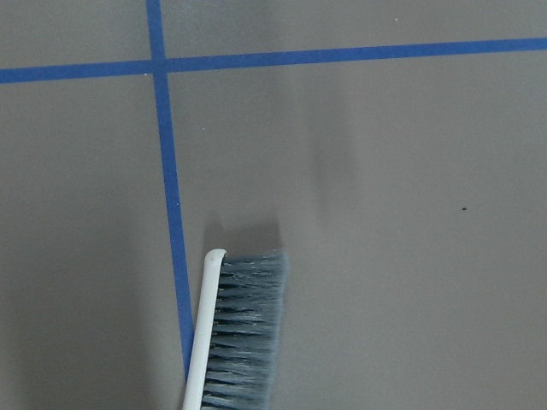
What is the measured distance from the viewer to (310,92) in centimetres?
30.5

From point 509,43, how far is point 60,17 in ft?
1.151

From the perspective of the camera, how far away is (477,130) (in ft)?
1.058

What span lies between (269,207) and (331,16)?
6.15 inches

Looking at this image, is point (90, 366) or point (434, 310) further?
point (434, 310)

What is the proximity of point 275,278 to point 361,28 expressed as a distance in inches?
8.08

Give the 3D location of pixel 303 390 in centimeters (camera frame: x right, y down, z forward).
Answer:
(2.3, 14.5, 30.6)

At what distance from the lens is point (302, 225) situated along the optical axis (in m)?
0.305

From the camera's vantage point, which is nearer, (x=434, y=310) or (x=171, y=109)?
(x=171, y=109)

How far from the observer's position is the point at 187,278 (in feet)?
0.966

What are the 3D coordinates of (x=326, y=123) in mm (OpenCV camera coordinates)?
(41, -62, 307)

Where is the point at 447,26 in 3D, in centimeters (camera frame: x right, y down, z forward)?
(14.0, -14.4, 31.9)

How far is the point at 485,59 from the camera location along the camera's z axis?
0.323m

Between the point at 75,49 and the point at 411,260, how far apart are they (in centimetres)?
29.9

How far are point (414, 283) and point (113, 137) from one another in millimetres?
257

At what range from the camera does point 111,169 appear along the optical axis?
0.941 ft

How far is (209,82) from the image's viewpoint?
0.296m

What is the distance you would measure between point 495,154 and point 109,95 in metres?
0.306

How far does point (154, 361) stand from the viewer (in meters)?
0.292

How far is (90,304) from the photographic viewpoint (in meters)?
0.285
